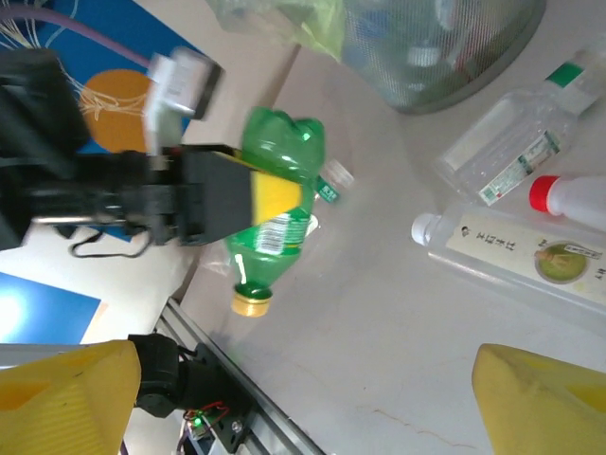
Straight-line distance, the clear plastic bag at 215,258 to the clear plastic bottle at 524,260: 557 mm.
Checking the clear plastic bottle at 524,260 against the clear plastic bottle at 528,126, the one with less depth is the clear plastic bottle at 524,260.
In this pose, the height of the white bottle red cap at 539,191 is 29 mm.
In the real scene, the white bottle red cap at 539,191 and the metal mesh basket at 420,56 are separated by 186 mm, point to point.
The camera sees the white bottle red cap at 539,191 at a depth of 293 mm.
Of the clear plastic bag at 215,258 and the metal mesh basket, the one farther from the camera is the clear plastic bag.
